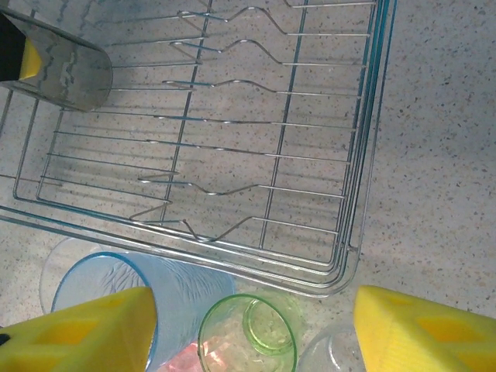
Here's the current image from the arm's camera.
How much should the end effector move right or left, up or down, and forward or back to get to the green cup at (x=248, y=332)? Round it. Answer in a sentence.
Measured from the fingertips in the gripper frame, the green cup at (x=248, y=332) lies 0 inches left, 7 inches down and 5 inches forward.
